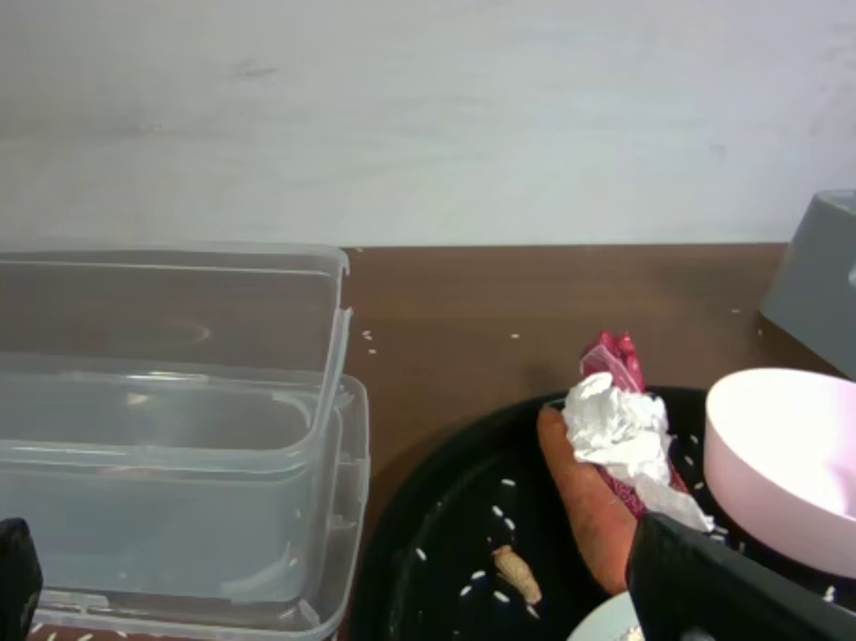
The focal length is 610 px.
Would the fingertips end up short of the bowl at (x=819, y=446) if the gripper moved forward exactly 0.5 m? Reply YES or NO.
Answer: NO
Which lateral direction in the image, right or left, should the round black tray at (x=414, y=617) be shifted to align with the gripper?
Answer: left
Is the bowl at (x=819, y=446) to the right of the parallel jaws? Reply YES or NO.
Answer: YES
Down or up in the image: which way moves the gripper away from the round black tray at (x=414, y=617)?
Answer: up
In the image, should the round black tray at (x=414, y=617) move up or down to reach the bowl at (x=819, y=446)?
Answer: up
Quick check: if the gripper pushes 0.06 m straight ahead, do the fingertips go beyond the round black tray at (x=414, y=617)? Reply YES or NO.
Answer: NO
